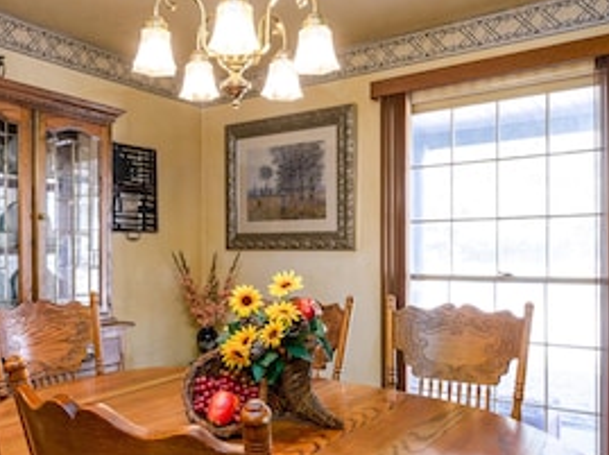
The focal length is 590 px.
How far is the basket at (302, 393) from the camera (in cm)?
158.9
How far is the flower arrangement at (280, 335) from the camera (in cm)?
152.1
